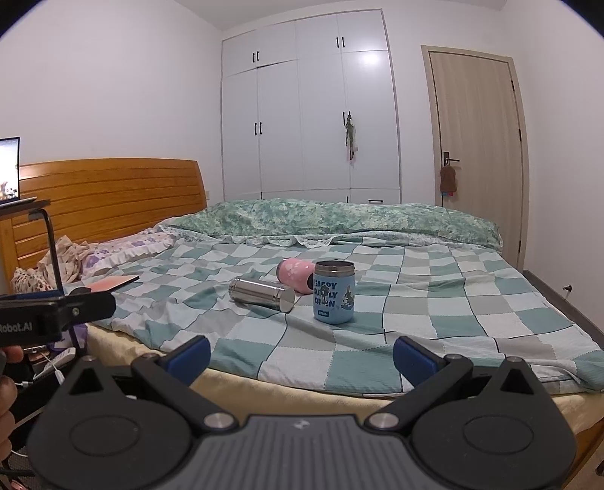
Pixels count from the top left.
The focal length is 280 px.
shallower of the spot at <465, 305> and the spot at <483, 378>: spot at <483, 378>
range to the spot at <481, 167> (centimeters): 192
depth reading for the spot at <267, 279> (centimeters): 82
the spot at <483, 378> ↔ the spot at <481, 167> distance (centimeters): 251
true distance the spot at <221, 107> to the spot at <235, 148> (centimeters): 52
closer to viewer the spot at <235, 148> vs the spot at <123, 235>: spot at <123, 235>
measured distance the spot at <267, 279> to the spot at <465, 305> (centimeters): 54
